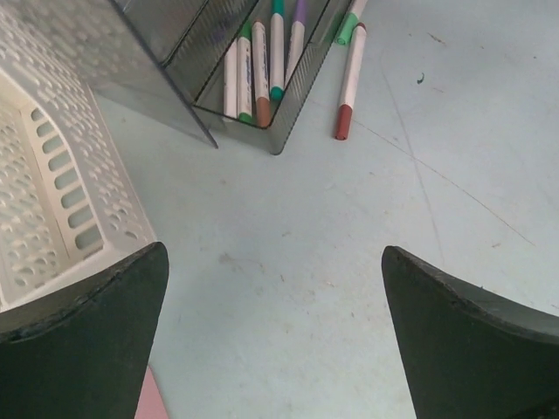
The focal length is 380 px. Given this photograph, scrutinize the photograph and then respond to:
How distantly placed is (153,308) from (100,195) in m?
0.174

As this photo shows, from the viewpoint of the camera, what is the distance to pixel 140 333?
122 millimetres

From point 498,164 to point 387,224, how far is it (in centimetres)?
10.4

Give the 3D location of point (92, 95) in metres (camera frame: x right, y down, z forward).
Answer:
(-0.197, -0.120, 0.391)

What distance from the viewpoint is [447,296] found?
0.094 metres

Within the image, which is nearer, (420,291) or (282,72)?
(420,291)

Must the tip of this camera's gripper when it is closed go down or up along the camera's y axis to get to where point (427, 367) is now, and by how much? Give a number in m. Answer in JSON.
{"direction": "down", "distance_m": 0.027}

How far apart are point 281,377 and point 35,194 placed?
27.9 cm

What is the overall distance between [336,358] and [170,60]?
0.247 meters

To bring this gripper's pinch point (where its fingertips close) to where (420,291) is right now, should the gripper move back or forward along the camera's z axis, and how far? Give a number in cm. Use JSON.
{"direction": "back", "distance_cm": 3.9}

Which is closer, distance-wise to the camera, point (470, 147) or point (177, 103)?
point (177, 103)

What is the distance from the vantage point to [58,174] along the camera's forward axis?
1.219 ft

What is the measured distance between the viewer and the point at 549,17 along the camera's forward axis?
339 millimetres

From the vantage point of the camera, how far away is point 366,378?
0.908ft

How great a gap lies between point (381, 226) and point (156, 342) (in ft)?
0.687

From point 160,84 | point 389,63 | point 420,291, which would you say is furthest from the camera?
point 389,63

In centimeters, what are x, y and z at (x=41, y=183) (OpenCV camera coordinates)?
(-23.6, -2.6, 36.8)

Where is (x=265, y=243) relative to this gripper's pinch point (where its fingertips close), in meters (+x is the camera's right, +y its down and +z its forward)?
(-0.009, 0.011, 0.171)

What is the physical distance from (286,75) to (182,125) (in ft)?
0.355

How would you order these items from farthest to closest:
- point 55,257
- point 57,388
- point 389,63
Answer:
point 389,63, point 55,257, point 57,388

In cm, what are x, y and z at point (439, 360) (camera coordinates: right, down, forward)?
(4.2, 3.9, 9.8)

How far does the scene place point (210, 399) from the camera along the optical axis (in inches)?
11.42

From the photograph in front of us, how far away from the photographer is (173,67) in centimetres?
26.2

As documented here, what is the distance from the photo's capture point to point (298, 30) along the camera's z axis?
1.175ft

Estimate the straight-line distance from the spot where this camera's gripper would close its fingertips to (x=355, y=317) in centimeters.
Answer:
16.8

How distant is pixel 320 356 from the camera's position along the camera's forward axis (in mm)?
286

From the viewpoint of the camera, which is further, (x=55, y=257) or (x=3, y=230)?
(x=55, y=257)
